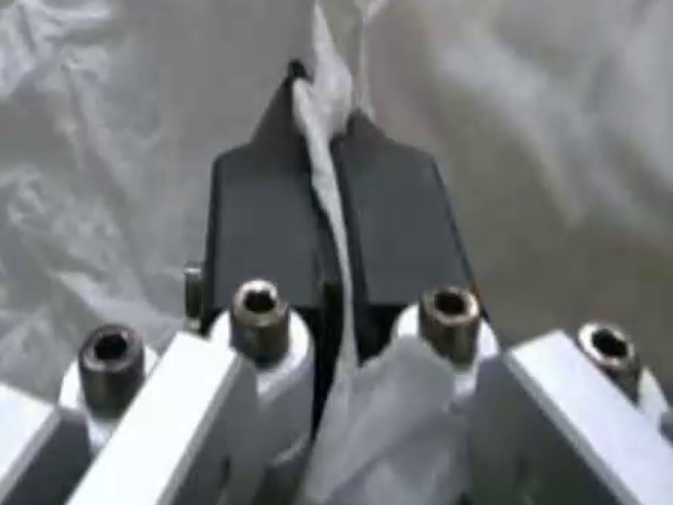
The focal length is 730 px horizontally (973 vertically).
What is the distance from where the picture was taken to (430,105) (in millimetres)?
383

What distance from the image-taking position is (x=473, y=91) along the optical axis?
1.216 ft

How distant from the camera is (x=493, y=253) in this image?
0.383m

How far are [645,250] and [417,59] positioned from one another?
12.9 cm

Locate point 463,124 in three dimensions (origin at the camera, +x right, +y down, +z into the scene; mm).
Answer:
(64, -50, 374)

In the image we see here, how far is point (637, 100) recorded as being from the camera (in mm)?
336

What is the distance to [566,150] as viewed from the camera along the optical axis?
0.351 metres

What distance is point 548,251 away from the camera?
365 mm

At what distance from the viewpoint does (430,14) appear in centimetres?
38.0

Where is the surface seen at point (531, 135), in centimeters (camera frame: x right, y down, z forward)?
(9.3, -4.3, 35.8)

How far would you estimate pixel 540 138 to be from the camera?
357 mm

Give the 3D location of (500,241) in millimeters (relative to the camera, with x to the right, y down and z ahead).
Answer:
(82, -5, 378)

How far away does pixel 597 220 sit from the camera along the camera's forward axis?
347mm
